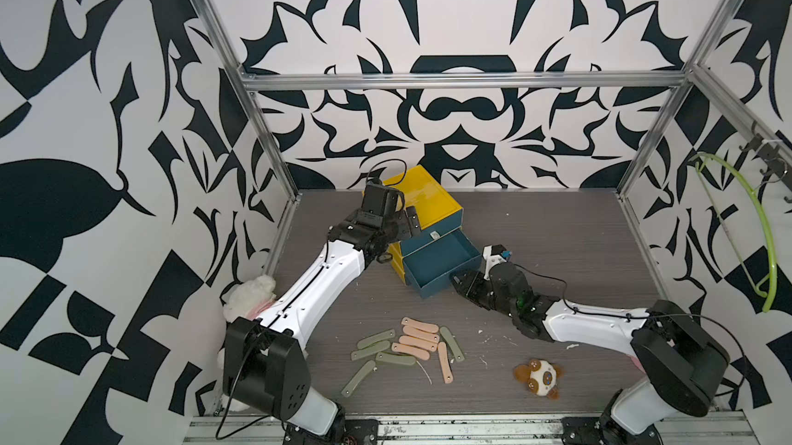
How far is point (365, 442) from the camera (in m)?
0.743
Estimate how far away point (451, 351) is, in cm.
87.3
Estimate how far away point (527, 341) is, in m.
0.897
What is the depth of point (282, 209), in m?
1.244
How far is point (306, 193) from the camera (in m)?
1.224
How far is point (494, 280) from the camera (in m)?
0.675
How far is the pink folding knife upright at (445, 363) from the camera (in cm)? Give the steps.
Endpoints: (441, 342), (449, 384)
True span: about 9.8 cm
Span in pixels = sqrt((449 - 441)^2 + (384 - 342)^2) = 43 px
Focal length: about 350 px
Depth = focal length * true span / span in pixels = 350 * 9.8 / 43 = 79.8 cm
